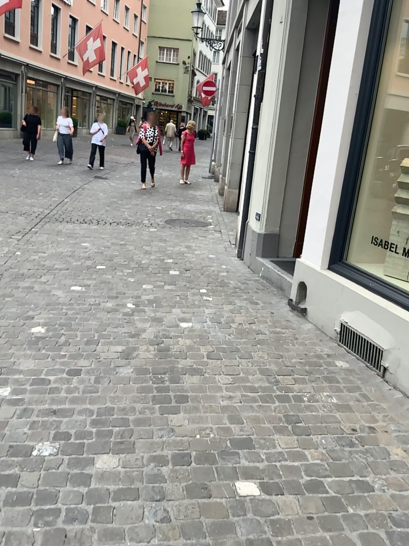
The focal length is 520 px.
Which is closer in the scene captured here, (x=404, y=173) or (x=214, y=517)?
(x=214, y=517)

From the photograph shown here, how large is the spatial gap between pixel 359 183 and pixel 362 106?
1.75 feet

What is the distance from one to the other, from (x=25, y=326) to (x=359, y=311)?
221cm

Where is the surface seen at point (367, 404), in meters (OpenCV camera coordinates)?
(0.87, 0.70, 2.80)

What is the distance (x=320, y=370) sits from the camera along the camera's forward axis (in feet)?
10.4

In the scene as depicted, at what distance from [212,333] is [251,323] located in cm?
38

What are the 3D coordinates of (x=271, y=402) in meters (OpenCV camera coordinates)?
(0.35, 0.68, 2.77)

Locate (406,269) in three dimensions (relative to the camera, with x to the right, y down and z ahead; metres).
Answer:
(1.40, -0.02, 3.59)

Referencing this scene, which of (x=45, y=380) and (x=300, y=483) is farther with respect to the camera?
(x=45, y=380)

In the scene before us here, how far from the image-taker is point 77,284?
4.52 meters

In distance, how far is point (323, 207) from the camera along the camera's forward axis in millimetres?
3851

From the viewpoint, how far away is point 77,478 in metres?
2.07

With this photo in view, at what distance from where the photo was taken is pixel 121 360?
3.15 meters

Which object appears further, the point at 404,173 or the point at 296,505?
the point at 404,173

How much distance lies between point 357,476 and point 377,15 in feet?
9.62

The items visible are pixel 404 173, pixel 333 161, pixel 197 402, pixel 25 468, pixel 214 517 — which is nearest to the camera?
pixel 214 517

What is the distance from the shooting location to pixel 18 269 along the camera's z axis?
480 cm

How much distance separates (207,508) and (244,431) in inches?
22.2

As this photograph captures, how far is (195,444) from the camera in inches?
92.4

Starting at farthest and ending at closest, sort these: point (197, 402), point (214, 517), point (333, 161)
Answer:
1. point (333, 161)
2. point (197, 402)
3. point (214, 517)

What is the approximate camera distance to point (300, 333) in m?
3.76

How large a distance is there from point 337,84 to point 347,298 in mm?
1506

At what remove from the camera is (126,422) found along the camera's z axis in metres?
2.49
